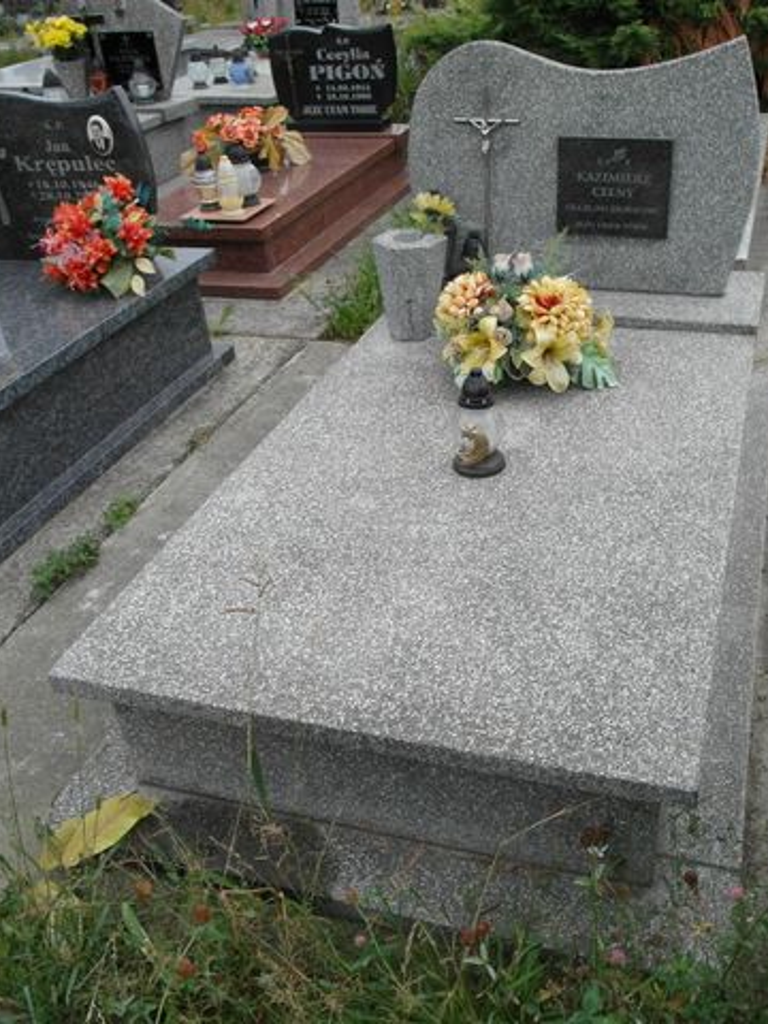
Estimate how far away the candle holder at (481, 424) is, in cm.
189.0
